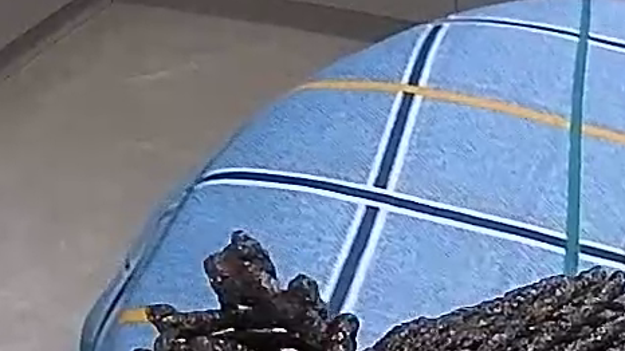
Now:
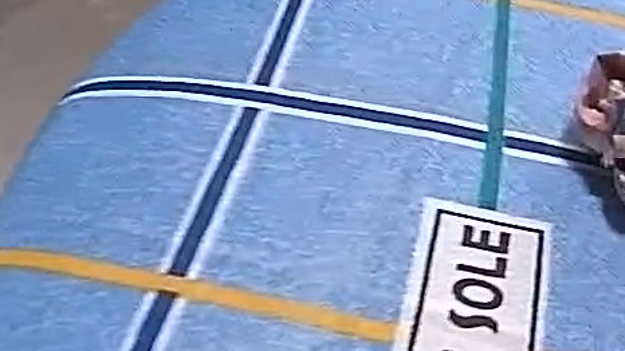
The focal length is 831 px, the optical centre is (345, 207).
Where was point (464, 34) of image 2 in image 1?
[544, 155]
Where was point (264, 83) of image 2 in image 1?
[382, 186]
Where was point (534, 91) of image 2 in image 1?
[602, 208]
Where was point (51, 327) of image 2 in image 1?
out of view
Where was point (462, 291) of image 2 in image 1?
out of view
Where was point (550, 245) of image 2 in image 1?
hidden
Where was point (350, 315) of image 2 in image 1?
out of view
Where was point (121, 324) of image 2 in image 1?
out of view
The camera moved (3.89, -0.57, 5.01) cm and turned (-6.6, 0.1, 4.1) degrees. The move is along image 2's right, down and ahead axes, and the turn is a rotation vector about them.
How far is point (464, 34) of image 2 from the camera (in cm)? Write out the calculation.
Match in image 1: (544, 155)
Lens distortion: small
Corrected for the turn = (544, 155) rotated by (6.6, -0.1, -4.1) degrees = (538, 44)
Shift in x = 538 − 464 = 74 px
Pixels from centre = 538 − 345 = 193 px
Depth = (focal length × move right − pixels from centre × move ahead) / shift = (831 × 3.89 − 193 × 5.01) / 74 = (3232.59 − 966.93) / 74 = 2265.66 / 74 = 30.6 cm
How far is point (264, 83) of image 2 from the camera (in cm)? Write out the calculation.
Match in image 1: (382, 186)
Lens distortion: small
Corrected for the turn = (382, 186) rotated by (6.6, -0.1, -4.1) degrees = (376, 87)
Shift in x = 376 − 264 = 112 px
Pixels from centre = 376 − 345 = 31 px
Depth = (focal length × move right − pixels from centre × move ahead) / shift = (831 × 3.89 − 31 × 5.01) / 112 = (3232.59 − 155.31) / 112 = 3077.28 / 112 = 27.5 cm
